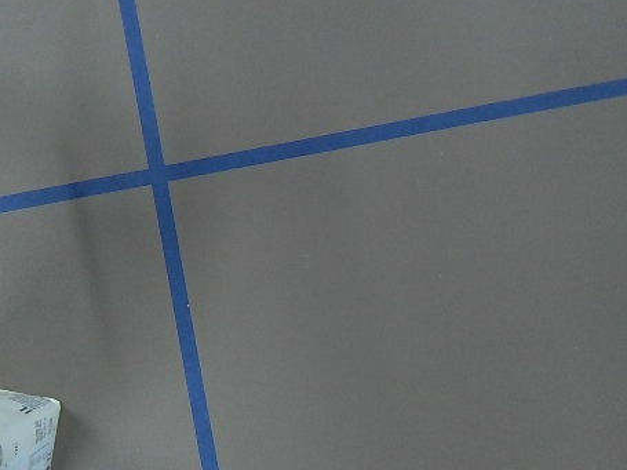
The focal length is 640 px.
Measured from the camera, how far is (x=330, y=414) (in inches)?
15.09

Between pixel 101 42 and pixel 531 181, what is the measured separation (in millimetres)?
275

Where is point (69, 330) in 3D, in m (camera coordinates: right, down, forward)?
(-0.150, 0.058, 0.388)

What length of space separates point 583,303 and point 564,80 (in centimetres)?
13.4

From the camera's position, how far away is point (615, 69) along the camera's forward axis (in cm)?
39.4

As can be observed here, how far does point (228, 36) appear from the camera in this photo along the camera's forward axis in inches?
15.66

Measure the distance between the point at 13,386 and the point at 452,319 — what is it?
0.27 m

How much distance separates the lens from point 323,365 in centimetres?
38.5

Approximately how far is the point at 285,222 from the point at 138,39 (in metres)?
0.14

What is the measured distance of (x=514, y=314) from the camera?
38.6 centimetres

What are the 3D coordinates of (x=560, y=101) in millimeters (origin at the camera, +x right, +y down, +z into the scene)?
(148, -80, 393)

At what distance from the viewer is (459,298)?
15.23 inches

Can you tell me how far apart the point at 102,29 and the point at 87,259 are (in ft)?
0.46

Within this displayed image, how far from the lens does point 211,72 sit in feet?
1.30

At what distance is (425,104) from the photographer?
0.39 meters

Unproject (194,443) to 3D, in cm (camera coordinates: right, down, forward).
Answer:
(-7.2, 12.7, 38.3)

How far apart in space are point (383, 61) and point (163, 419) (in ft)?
0.84

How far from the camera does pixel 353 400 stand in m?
0.38
